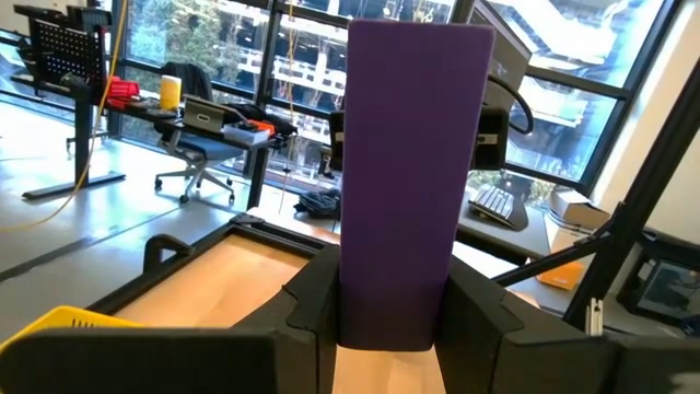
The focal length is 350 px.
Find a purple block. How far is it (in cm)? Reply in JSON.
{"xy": [410, 164], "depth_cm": 7.5}
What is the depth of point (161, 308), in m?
0.516
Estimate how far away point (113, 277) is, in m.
1.854
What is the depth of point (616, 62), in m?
3.028
